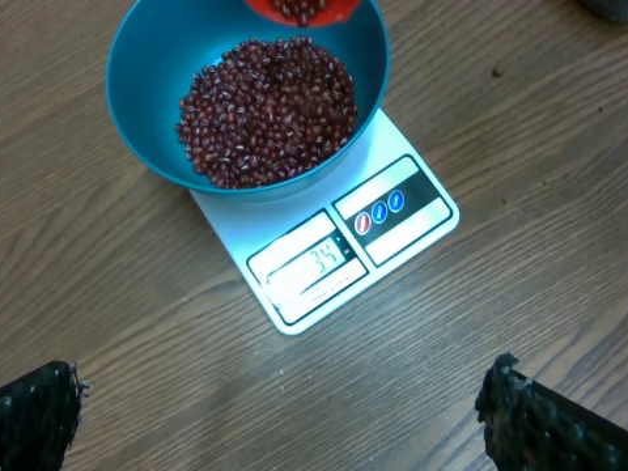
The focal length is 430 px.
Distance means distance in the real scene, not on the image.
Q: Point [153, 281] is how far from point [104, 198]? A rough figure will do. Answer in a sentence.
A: The real-world distance between point [104, 198] and point [153, 281] is approximately 85 mm.
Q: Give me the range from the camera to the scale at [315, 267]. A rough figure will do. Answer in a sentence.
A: Along the camera's viewing axis, the scale at [315, 267] is 297 mm out.
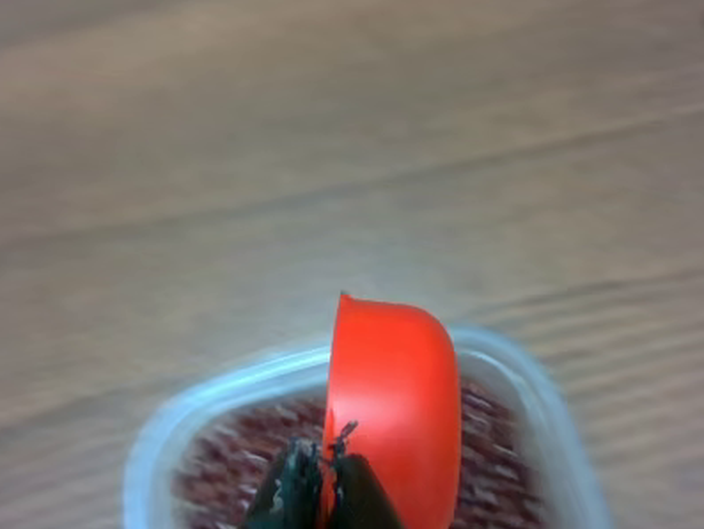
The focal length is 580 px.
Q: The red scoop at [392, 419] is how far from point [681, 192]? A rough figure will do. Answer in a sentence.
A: The real-world distance between point [681, 192] and the red scoop at [392, 419] is approximately 263 mm.
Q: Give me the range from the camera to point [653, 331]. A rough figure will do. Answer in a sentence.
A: Along the camera's viewing axis, point [653, 331] is 280 mm out.
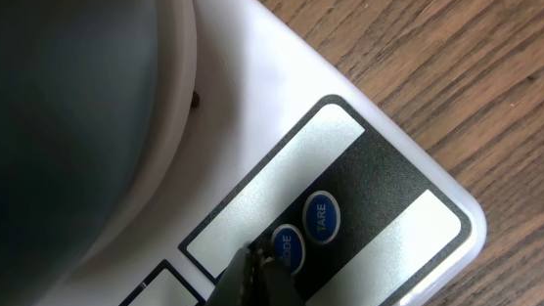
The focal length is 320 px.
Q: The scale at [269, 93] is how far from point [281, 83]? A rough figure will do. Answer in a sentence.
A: The real-world distance between point [281, 83] and the scale at [269, 93] is approximately 5 mm.
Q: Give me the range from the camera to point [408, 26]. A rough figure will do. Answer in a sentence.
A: Along the camera's viewing axis, point [408, 26] is 112 mm out.
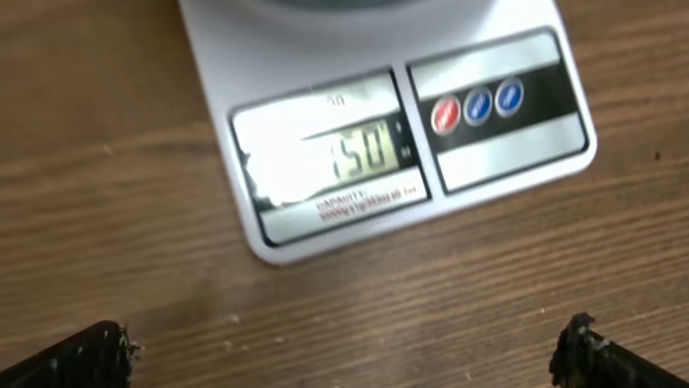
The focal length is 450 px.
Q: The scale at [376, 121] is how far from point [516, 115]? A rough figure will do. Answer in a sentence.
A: The real-world distance between point [516, 115] and the scale at [376, 121] is approximately 59 mm.
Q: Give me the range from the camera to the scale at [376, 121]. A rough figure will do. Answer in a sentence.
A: Along the camera's viewing axis, the scale at [376, 121] is 180 mm out.
